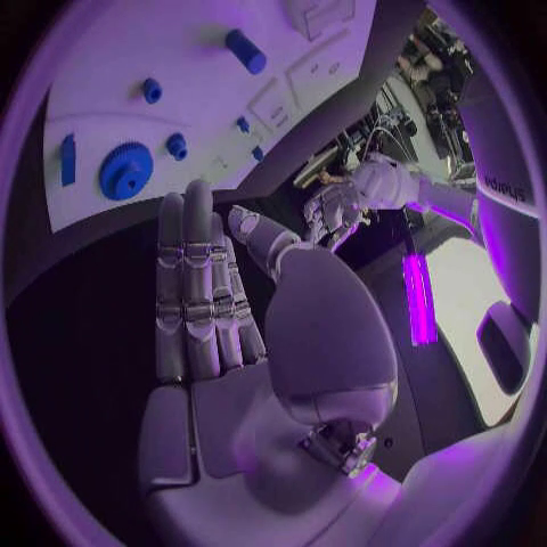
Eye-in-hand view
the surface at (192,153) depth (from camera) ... 18 centimetres.
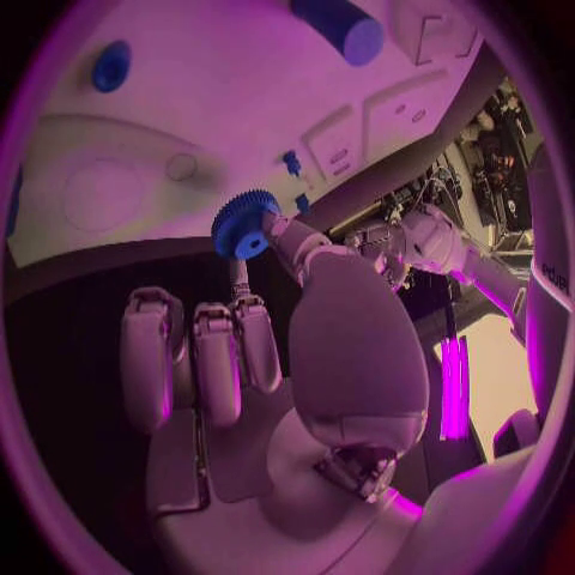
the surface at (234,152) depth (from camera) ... 11 centimetres.
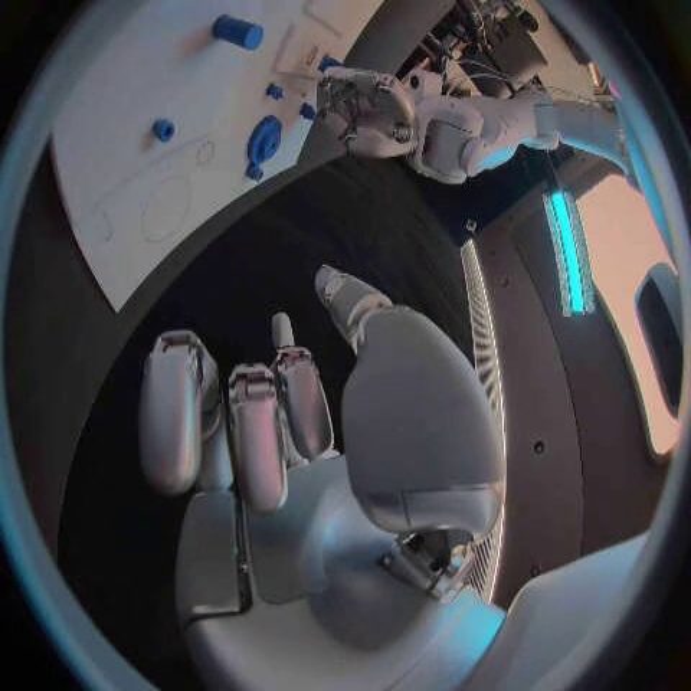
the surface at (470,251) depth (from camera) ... 211 centimetres.
